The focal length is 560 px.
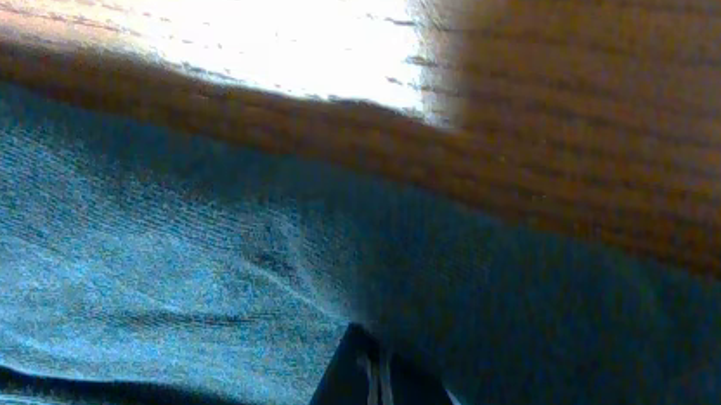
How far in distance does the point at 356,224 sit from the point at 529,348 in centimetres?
3.3

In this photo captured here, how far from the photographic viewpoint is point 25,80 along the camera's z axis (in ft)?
0.301

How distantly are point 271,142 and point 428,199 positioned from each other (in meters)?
0.025

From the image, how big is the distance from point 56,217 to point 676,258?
3.84 inches

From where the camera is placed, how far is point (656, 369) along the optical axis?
0.279 ft

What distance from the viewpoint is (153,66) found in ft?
0.274

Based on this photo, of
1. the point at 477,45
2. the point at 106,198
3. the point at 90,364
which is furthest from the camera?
the point at 90,364

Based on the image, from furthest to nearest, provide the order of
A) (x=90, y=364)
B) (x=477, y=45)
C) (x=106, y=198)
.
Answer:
(x=90, y=364) > (x=106, y=198) > (x=477, y=45)

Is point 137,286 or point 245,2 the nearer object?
point 245,2

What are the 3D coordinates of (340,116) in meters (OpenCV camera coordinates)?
(-0.003, -0.012, 0.079)

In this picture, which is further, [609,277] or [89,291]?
[89,291]

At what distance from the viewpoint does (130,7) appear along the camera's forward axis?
79mm

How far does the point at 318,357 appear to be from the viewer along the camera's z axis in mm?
100

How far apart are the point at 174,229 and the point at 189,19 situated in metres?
0.034

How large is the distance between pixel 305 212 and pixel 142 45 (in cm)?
3.4

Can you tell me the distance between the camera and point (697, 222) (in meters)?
0.073

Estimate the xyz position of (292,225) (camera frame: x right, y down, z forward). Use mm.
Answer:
(-10, 3, 87)

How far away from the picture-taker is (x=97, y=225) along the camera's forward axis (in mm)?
96

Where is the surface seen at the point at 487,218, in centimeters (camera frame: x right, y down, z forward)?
(1.8, 0.2, 8.1)

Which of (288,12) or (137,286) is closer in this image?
(288,12)

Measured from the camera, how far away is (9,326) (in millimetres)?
118

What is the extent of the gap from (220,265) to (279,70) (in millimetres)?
35

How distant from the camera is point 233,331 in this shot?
4.04 inches
